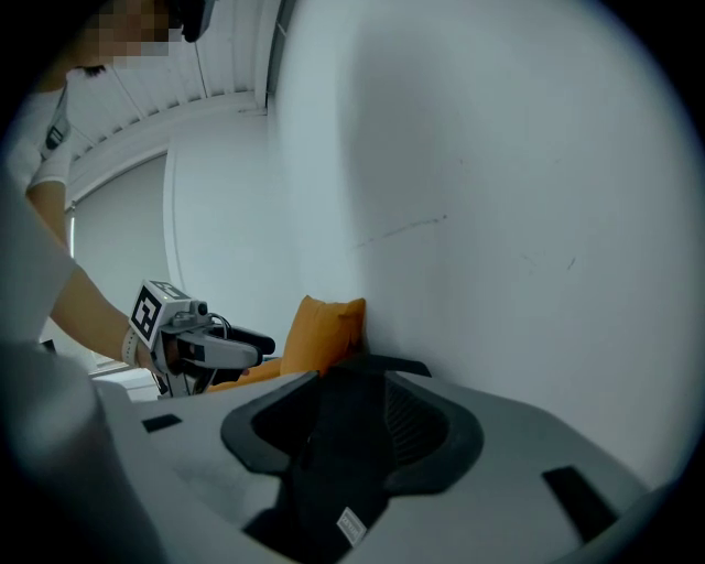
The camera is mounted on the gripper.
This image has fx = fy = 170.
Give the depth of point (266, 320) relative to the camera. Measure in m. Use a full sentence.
Point (266, 320) appears at a camera distance of 1.196 meters.

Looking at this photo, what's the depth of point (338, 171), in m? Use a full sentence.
The estimated depth of point (338, 171) from the camera is 0.311 meters.

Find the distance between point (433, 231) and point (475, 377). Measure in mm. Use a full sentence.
Measured in 3D, the distance from point (433, 231) to point (475, 377) is 160 millimeters.

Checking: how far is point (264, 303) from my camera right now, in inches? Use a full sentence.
From where the picture was taken, point (264, 303) is about 46.8 inches away.

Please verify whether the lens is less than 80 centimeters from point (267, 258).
No

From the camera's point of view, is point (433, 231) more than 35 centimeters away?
No

